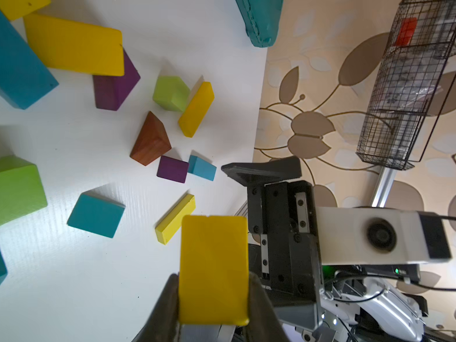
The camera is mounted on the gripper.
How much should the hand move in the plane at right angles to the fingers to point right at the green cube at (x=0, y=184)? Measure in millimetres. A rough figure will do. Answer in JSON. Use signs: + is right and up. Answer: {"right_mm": -124, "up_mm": 31}
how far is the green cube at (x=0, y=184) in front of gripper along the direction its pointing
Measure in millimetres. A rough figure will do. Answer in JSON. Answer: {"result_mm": 36}
